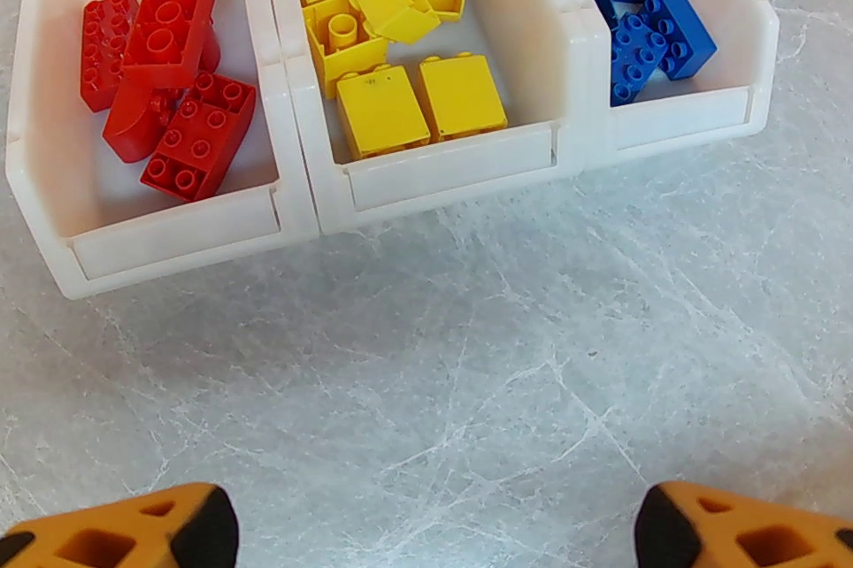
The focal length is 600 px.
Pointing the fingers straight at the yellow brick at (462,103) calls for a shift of 3.2 centimetres right and 0.7 centimetres up.
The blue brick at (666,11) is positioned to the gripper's right.
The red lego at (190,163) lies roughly 20.4 centimetres from the fingertips.
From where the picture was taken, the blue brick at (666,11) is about 29.8 centimetres away.
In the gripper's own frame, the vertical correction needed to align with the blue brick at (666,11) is 4.8 centimetres up.
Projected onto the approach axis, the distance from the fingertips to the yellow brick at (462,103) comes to 19.5 centimetres.
